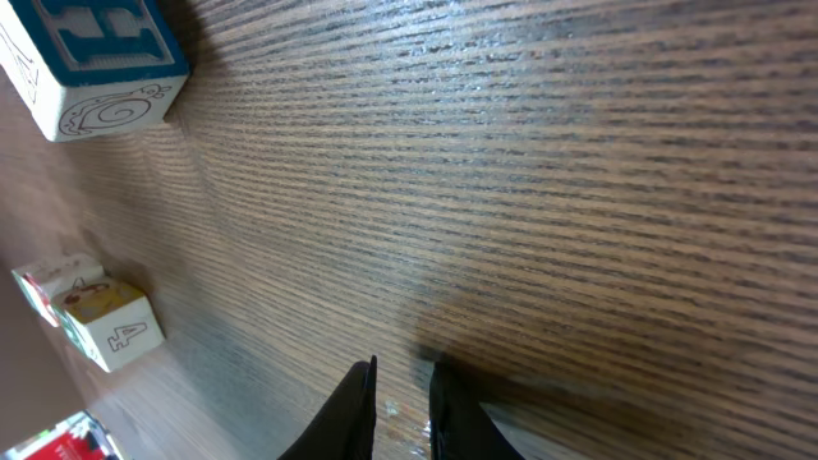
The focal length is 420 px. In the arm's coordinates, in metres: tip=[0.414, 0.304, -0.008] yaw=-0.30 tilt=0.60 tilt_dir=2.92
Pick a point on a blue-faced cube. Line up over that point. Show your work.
Blue-faced cube: pixel (95, 64)
Going straight down, the gripper lands at: (419, 363)
Offset right in the picture ~ -0.074 m
Offset up in the picture ~ 0.064 m
Picture right, in the arm's axes = (cos(yaw), sin(yaw)) = (cos(-0.30), sin(-0.30)) = (0.955, -0.296)
Picture up, in the arm's axes = (-sin(yaw), cos(yaw)) = (0.296, 0.955)
Move = offset right * picture right + offset up * picture up = -0.074 * (0.955, -0.296) + 0.064 * (0.296, 0.955) = (-0.052, 0.083) m
Target = tip + move = (0.414, 0.304) + (-0.052, 0.083) = (0.362, 0.387) m
Length of the move = sqrt((-0.052)**2 + 0.083**2) = 0.098 m
Lined up before the move (within 0.02 m)? 0.098 >= 0.02, so no
